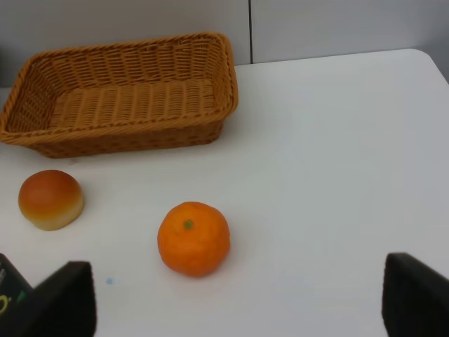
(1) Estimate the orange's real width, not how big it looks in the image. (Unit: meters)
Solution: 0.071 m
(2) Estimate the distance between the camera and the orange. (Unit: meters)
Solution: 0.395 m
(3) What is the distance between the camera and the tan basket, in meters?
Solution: 0.624 m
